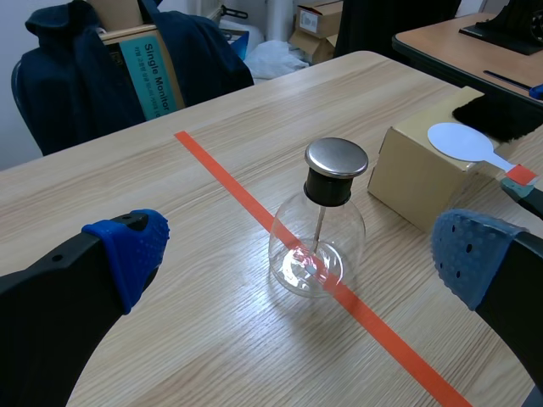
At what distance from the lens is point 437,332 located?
321 millimetres

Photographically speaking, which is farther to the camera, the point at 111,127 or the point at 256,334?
the point at 111,127

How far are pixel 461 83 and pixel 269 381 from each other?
0.729m

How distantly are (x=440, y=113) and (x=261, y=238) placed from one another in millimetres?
263

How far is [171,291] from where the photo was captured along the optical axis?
0.344 metres

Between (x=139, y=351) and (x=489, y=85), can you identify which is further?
(x=489, y=85)

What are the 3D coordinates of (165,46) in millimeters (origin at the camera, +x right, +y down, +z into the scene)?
(-189, -287, 576)

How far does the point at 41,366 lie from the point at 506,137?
446 millimetres

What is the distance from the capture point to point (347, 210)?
0.953 feet

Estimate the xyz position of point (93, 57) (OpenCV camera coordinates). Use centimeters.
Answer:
(-28.1, -23.9, 51.4)

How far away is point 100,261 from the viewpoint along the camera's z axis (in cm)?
8.3

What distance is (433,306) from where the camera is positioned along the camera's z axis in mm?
340

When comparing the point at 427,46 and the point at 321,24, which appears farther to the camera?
the point at 321,24

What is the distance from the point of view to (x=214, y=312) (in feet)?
1.082

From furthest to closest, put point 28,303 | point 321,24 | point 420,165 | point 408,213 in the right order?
point 321,24, point 408,213, point 420,165, point 28,303

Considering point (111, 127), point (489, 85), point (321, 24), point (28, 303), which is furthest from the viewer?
point (321, 24)

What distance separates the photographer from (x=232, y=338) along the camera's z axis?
313 millimetres

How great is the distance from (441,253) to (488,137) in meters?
0.341

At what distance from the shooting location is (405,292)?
1.149 ft

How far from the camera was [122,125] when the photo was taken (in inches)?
22.21

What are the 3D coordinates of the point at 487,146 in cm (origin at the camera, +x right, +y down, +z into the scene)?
(23.0, -6.9, 35.7)
